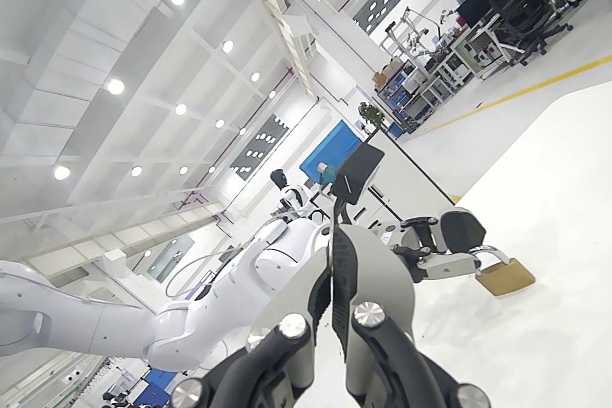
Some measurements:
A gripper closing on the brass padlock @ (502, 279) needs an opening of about 4 cm.
